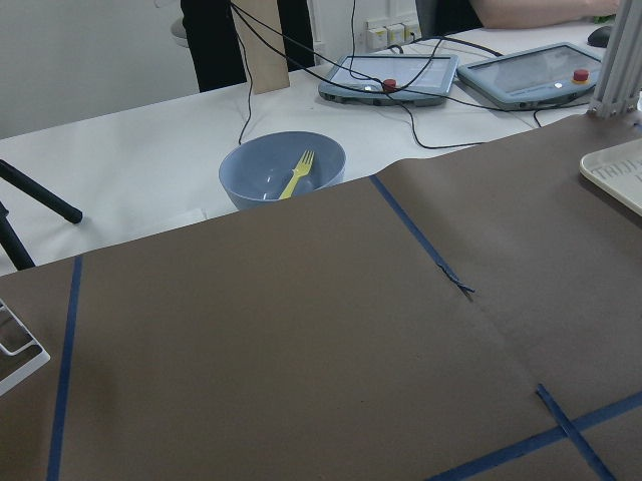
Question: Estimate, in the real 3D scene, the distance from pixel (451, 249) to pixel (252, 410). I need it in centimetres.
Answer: 27.8 centimetres.

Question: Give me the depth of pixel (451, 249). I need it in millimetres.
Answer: 526 millimetres.

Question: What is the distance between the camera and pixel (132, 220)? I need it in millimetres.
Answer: 798 millimetres.

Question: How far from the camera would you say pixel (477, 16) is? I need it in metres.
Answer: 1.338 metres.

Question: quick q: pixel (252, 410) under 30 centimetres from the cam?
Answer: No.

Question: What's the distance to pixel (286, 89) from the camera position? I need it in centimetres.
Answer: 113.6 centimetres.

